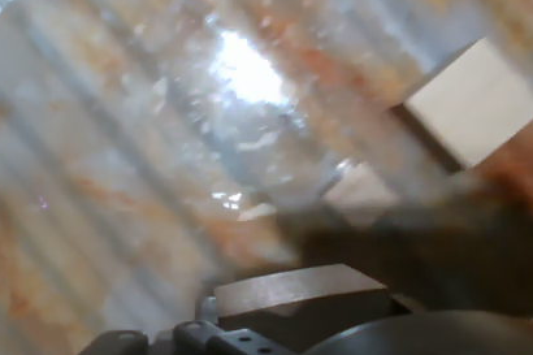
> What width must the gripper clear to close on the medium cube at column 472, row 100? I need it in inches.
2.0 inches
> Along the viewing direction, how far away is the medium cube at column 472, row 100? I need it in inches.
12.0 inches
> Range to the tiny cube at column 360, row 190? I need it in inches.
12.9 inches
